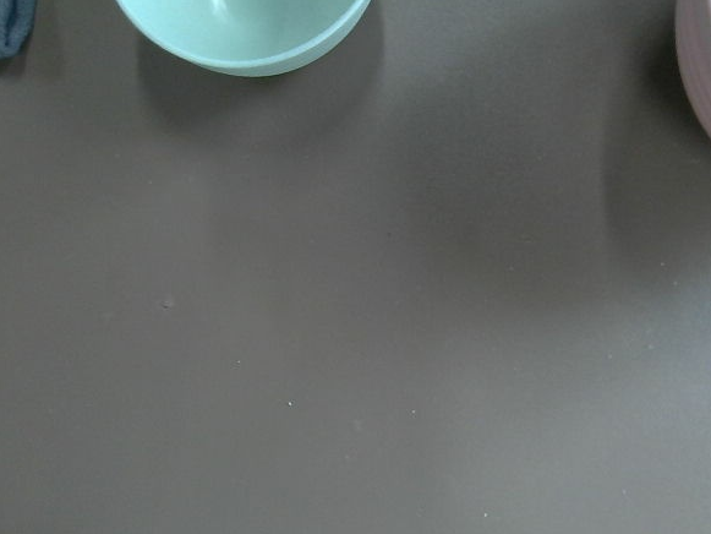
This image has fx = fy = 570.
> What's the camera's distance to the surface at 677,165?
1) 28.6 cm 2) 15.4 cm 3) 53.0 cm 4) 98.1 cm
1) 28.6 cm
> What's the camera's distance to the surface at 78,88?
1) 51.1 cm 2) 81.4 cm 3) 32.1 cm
3) 32.1 cm
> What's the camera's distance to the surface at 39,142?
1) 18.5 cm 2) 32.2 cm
2) 32.2 cm
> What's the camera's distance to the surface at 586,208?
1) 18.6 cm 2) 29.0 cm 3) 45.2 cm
2) 29.0 cm
